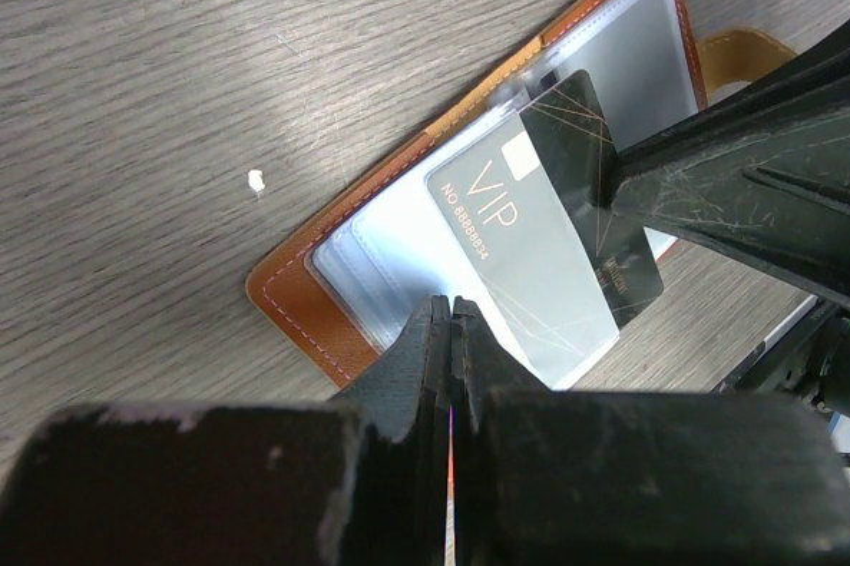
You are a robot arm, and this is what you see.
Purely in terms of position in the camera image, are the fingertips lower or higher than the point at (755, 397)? higher
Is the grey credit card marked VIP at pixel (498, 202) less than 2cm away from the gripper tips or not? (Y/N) N
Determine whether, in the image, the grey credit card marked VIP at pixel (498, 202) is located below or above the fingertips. above
